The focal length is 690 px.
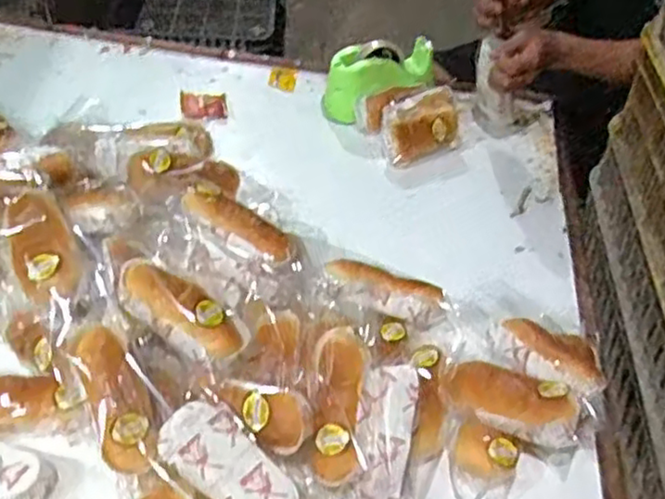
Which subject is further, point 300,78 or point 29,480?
point 300,78

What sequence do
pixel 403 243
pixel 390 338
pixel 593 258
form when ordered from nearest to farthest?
1. pixel 390 338
2. pixel 593 258
3. pixel 403 243

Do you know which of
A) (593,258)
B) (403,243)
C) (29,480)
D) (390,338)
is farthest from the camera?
(403,243)

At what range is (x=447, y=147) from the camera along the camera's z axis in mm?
1139

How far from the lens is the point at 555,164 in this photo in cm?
116.2

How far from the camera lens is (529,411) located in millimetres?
681

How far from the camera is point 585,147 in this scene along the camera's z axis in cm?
112.6

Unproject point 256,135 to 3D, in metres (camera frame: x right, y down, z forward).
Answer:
(-0.132, -0.198, 1.200)

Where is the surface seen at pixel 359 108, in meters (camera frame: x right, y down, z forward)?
(0.046, -0.242, 1.183)

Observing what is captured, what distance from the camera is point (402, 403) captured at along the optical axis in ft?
2.171

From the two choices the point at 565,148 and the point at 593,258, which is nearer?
the point at 593,258

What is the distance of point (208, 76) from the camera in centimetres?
129.0

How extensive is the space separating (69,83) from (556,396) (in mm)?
989

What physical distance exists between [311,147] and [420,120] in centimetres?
19.4

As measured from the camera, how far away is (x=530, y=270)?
945mm

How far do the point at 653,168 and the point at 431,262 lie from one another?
323 mm

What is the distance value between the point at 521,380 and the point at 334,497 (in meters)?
0.222

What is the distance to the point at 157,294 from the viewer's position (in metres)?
0.674

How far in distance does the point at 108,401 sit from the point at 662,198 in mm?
617

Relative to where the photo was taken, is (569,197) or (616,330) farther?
(569,197)

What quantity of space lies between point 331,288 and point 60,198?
338mm

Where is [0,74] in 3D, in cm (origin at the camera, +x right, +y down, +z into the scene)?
(-59.3, -31.2, 123.2)

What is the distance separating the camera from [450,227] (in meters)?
1.021
